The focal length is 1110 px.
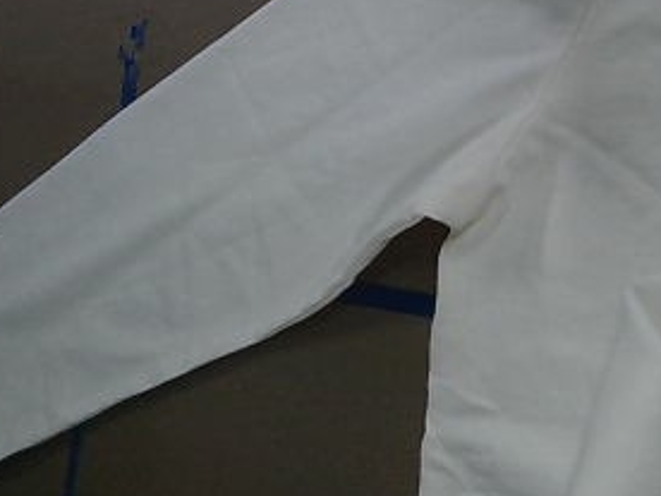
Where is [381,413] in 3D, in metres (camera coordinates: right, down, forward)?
(0.021, 0.065, 0.445)

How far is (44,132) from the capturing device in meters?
0.576

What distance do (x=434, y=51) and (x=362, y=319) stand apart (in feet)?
0.368

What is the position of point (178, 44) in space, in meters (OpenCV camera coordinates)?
(-0.071, -0.096, 0.522)

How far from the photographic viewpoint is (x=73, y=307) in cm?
55.0

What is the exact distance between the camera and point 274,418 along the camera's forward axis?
0.477 m

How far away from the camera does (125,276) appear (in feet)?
1.740

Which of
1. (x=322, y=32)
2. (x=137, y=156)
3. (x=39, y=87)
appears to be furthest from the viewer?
(x=39, y=87)

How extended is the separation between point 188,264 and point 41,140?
12.4cm

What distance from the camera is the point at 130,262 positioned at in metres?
0.529

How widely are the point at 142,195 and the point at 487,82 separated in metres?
0.186

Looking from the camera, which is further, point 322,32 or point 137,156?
point 137,156

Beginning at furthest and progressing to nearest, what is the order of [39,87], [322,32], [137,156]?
[39,87] > [137,156] > [322,32]

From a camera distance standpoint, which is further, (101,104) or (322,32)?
(101,104)

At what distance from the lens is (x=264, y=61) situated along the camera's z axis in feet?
1.606

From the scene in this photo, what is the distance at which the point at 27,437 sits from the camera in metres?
0.567

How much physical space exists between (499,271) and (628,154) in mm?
66

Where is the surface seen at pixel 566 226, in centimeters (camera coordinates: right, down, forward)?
(8.6, -0.8, 39.7)

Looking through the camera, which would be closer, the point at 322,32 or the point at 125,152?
the point at 322,32

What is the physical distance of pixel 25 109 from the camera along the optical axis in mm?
585

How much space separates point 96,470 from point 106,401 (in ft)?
0.107

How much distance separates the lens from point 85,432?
0.545 meters

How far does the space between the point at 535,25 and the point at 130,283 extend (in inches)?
9.05
